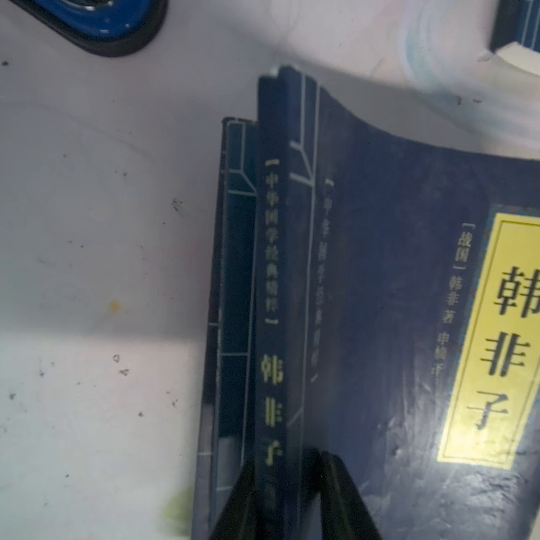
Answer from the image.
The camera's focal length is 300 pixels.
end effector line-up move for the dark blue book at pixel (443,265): Right by 0.051 m, up by 0.048 m
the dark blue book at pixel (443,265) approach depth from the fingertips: 0.032 m
